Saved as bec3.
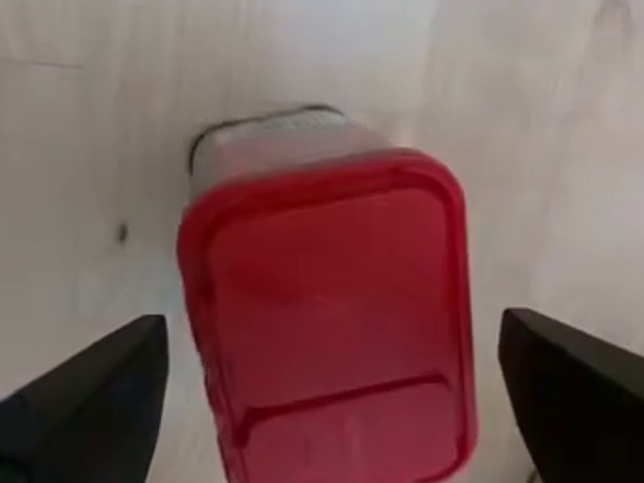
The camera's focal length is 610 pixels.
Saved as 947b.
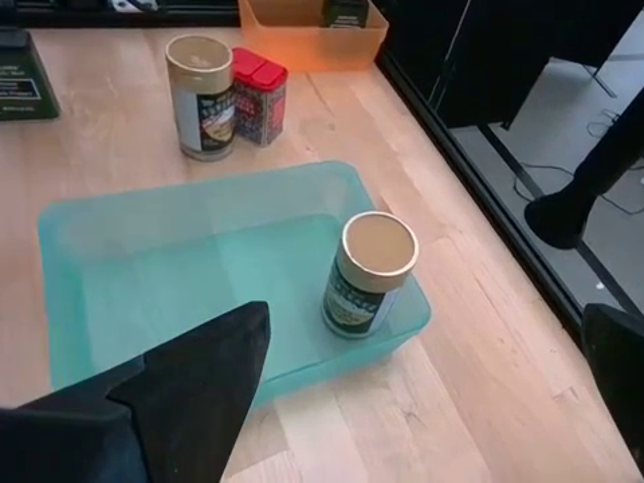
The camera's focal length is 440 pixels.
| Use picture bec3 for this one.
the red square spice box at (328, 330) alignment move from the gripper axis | 0.001 meters left / 0.006 meters up |
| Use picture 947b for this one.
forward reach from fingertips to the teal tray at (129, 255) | 0.255 meters |
